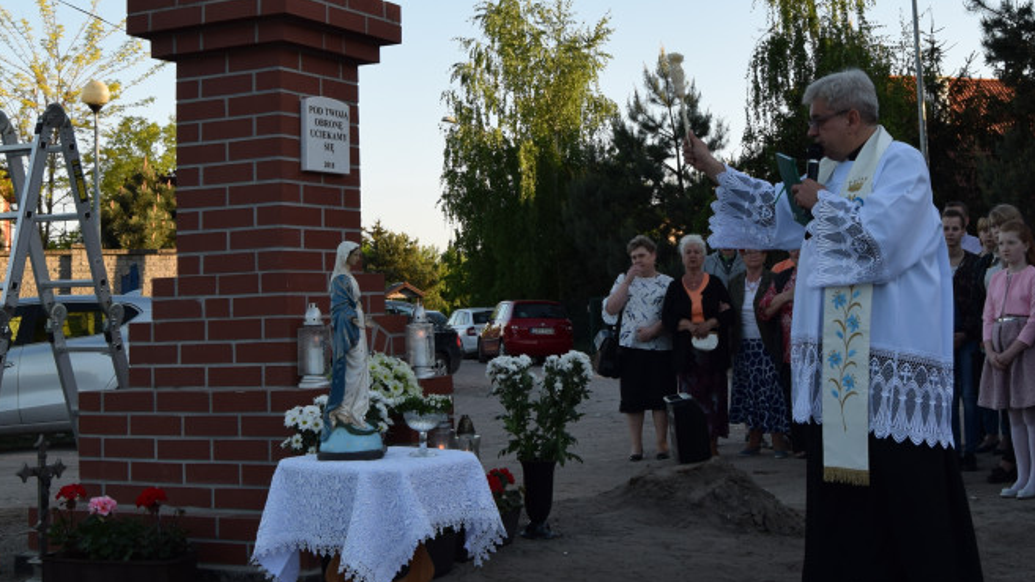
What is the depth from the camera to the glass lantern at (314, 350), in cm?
605.5
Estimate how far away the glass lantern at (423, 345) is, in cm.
676.6
